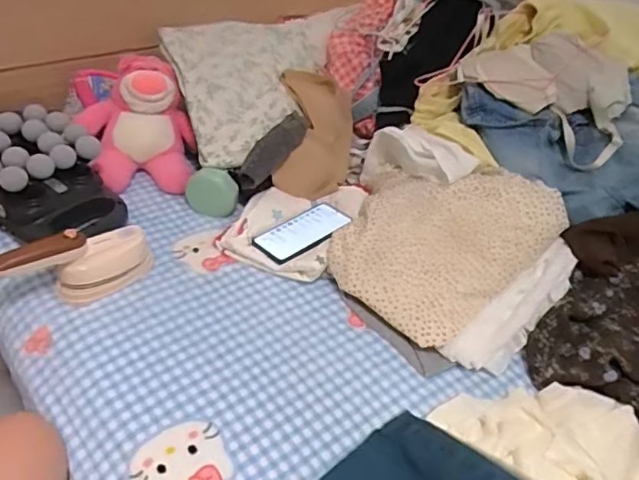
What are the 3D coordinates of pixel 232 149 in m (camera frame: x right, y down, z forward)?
(-0.145, -0.151, 0.918)

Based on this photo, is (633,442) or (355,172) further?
(355,172)

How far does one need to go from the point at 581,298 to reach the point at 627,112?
0.381 metres

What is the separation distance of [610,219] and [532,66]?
12.23 inches

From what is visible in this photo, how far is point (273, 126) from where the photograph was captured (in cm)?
94.0

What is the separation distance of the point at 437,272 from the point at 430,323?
2.94 inches

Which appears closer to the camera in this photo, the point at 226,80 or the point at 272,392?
the point at 272,392

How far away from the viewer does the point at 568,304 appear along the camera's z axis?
0.758 m

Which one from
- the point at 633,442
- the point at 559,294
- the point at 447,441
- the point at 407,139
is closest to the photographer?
the point at 447,441

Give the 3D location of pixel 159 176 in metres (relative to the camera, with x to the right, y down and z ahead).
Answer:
(-0.272, -0.108, 0.938)

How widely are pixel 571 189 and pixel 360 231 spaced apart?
355 mm

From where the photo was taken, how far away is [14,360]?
2.285 feet

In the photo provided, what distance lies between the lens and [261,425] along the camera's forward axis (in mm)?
645

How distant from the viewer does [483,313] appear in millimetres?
764

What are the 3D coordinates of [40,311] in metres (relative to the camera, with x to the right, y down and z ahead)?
(-0.368, 0.095, 0.729)

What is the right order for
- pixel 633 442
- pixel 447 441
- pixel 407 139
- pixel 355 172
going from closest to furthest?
pixel 447 441 < pixel 633 442 < pixel 407 139 < pixel 355 172

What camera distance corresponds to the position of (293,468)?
61.0 cm

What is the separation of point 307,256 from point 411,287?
0.166 m

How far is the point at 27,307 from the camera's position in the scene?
2.407 ft

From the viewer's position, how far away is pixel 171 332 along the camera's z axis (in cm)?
72.7

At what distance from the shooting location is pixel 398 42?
1.126m

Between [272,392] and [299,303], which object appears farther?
[299,303]

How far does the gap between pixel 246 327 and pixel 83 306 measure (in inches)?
8.68
